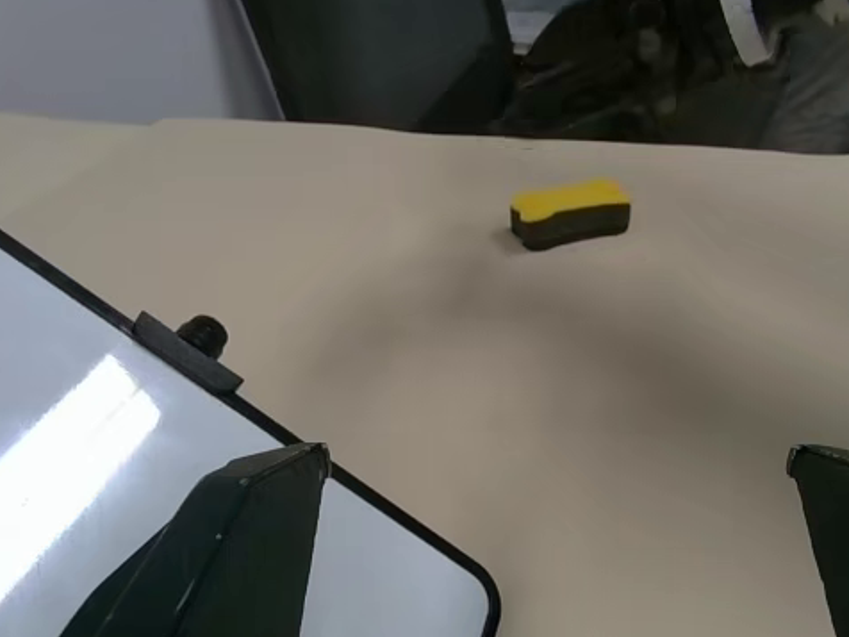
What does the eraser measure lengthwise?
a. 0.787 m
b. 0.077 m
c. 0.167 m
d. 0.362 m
b
